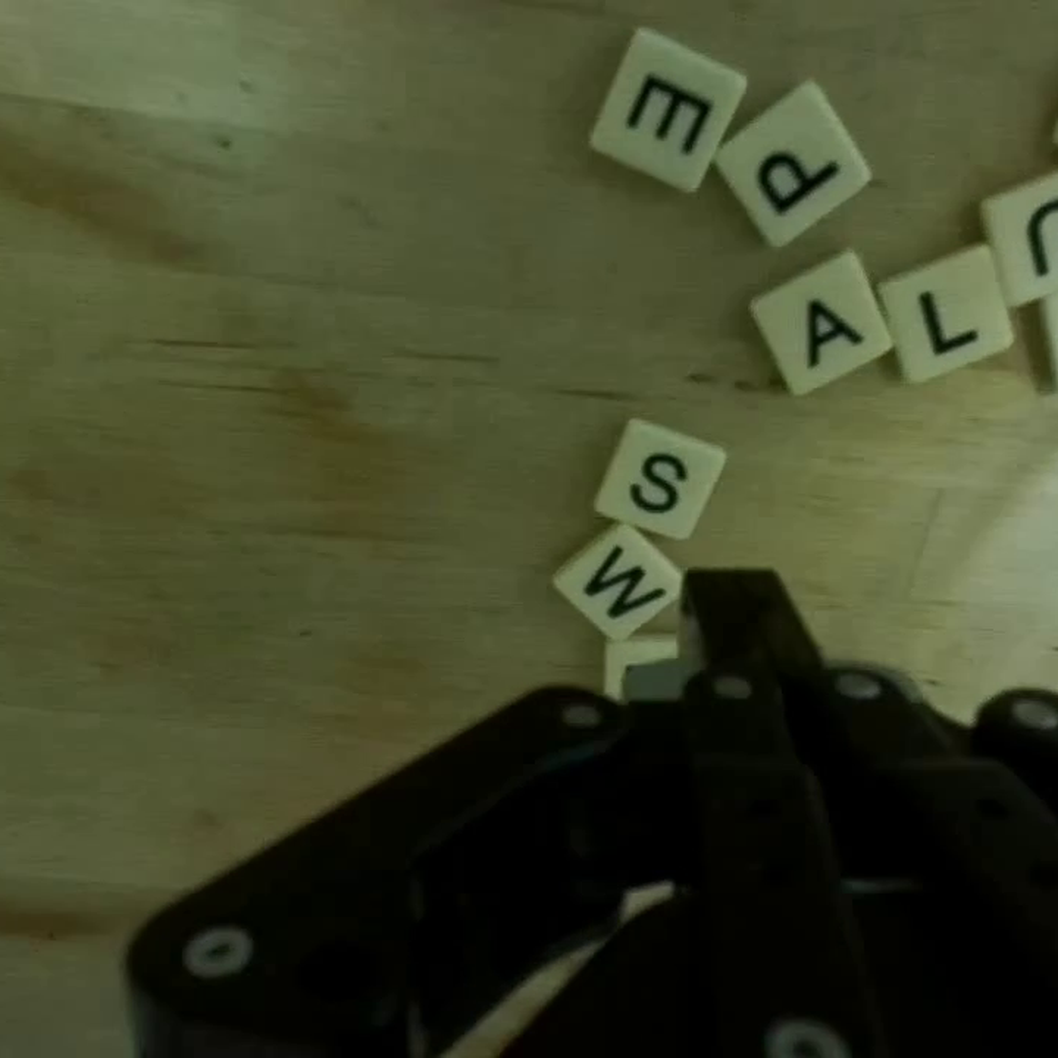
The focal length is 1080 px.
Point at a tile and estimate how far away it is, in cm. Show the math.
Position in the image: (676, 93)
Edge pixels: (611, 85), (723, 136)
Apparent size = sqrt((723 - 611)^2 + (136 - 85)^2) = 123 px
Physical size ≈ 1.9 cm
Depth = focal length * physical size / apparent size = 1080 * 1.9 / 123 = 16.7 cm
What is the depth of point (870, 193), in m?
0.175
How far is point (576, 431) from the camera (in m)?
0.193
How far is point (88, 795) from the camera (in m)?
0.229
